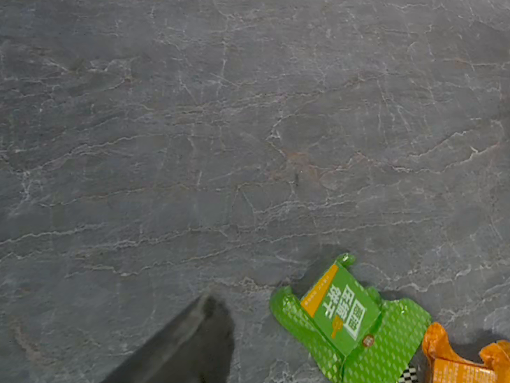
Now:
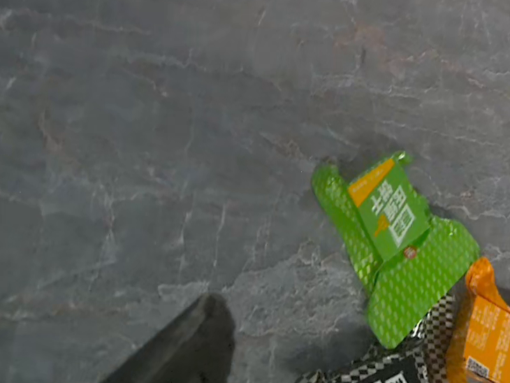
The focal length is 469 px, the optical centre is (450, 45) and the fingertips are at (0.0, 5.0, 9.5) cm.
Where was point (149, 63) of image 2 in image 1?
[106, 252]
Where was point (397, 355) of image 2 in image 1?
out of view
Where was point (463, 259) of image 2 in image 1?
[417, 330]
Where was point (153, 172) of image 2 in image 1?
[126, 347]
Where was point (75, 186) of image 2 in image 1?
out of view
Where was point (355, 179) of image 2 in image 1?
[306, 292]
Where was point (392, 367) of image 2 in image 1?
out of view
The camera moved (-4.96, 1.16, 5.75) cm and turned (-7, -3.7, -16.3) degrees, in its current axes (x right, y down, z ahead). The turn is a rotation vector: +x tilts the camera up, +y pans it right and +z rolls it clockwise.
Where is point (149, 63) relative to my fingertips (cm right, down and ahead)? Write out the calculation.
In image 1: (106, 252)
Lens distortion: small, but non-square pixels can throw off triangulation
Estimated depth ≈ 24.0 cm
Right of the camera = (x - centre x) * depth / focal length = (149 - 450) * 24.0 / 469 = -15.4 cm
Down from the camera = (y - centre y) * depth / focal length = (63 - 45) * 24.0 / 469 = 0.9 cm
Offset = (right, down, depth) - fingertips = (-15.4, 0.9, 24.0) - (0.0, 5.0, 9.5) = (-15.4, -4.1, 14.5) cm
Would the fingertips close on that exact spot? no
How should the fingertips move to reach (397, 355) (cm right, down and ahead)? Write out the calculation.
In image 1: out of view, so can't triangulate
Estimated depth ≈ 22.1 cm
Right of the camera ≈ -2.5 cm
Down from the camera ≈ 13.7 cm
Offset = (right, down, depth) - fingertips = (-2.5, 13.7, 22.1) - (0.0, 5.0, 9.5) = (-2.5, 8.7, 12.6) cm
Would the fingertips close on that exact spot? no
